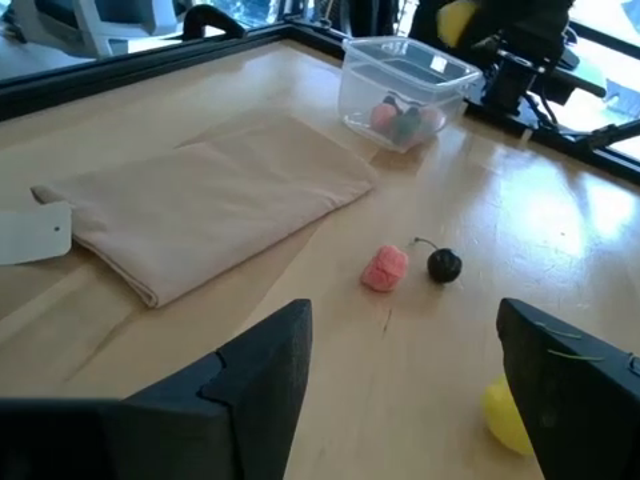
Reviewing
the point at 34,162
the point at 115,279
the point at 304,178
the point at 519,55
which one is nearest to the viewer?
the point at 115,279

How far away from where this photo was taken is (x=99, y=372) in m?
0.194

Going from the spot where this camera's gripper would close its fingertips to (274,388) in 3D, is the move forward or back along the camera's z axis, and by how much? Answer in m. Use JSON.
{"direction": "back", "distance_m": 0.029}

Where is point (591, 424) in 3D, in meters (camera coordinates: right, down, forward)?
(0.040, 0.027, 0.060)

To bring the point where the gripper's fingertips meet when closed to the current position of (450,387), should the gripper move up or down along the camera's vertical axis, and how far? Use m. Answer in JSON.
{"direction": "down", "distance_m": 0.064}

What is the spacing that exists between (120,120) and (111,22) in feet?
4.382

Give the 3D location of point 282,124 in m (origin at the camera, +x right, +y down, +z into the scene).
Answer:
(-0.036, -0.111, 0.422)

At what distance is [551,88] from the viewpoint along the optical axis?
0.805 metres

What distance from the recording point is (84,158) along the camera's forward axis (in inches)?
12.80

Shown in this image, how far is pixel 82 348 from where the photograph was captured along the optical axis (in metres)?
0.204

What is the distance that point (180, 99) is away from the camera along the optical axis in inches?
17.45

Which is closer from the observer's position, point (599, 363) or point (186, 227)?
point (599, 363)

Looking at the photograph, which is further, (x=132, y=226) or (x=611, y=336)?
(x=611, y=336)

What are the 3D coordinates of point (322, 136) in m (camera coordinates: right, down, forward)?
(0.003, -0.099, 0.417)

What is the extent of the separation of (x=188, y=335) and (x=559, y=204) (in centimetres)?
44.7

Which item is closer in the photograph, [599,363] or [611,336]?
[599,363]

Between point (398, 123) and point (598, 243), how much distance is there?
0.820ft

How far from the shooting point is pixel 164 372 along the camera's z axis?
7.87 inches

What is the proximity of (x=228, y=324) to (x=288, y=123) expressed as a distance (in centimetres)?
25.1

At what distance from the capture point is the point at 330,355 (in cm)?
23.9

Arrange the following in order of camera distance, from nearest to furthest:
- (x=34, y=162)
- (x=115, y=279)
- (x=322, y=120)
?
(x=115, y=279) → (x=34, y=162) → (x=322, y=120)

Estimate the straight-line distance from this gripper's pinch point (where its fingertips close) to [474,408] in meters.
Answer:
0.159

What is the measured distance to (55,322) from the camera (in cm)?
21.2

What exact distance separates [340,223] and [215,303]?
5.27 inches

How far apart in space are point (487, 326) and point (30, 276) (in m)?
0.273

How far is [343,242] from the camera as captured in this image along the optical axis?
0.326 meters

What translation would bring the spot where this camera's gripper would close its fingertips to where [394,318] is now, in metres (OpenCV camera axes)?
(0.029, 0.030, 0.167)
